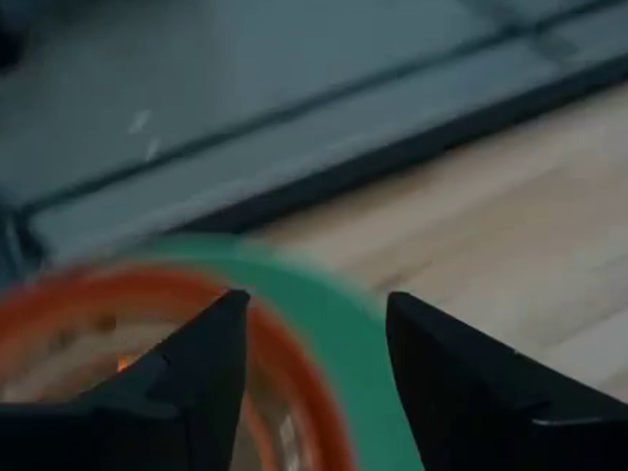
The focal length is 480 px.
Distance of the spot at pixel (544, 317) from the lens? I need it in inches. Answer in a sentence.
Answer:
The distance from the camera to the spot at pixel (544, 317) is 9.4 inches.
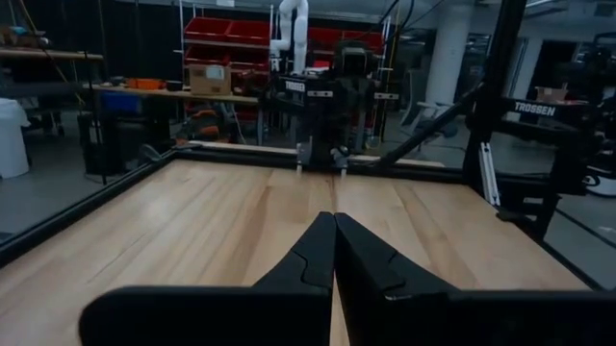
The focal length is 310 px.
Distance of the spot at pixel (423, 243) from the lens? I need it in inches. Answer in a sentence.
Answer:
The distance from the camera to the spot at pixel (423, 243) is 19.2 inches.
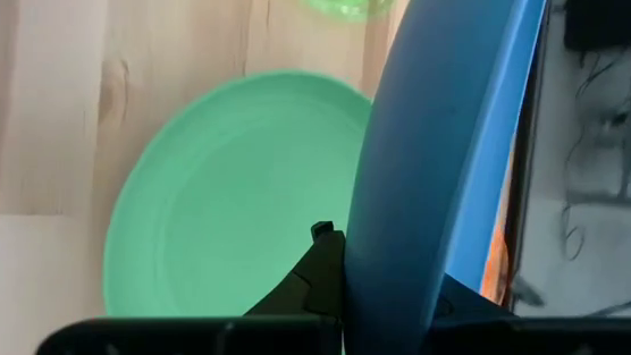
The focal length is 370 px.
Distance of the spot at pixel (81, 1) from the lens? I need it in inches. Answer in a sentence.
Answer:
The distance from the camera to the spot at pixel (81, 1) is 8.7 inches.
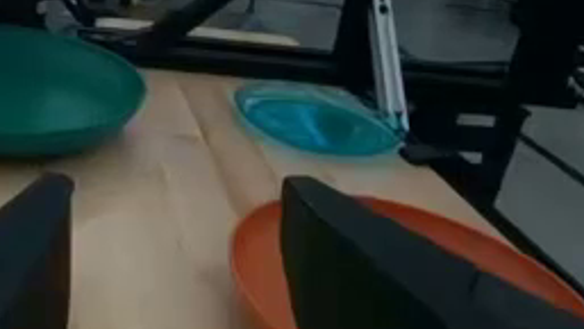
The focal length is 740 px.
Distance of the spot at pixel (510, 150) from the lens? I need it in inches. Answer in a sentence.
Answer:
The distance from the camera to the spot at pixel (510, 150) is 37.6 inches.
